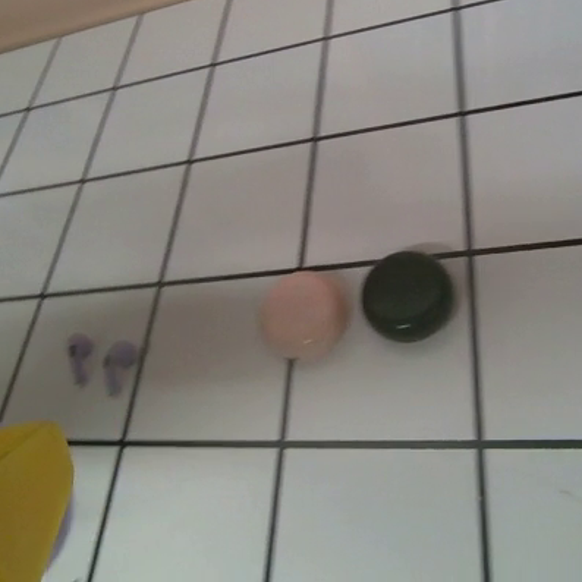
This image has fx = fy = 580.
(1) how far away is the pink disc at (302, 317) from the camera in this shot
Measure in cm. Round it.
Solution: 31 cm
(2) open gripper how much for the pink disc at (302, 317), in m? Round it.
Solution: 0.05 m
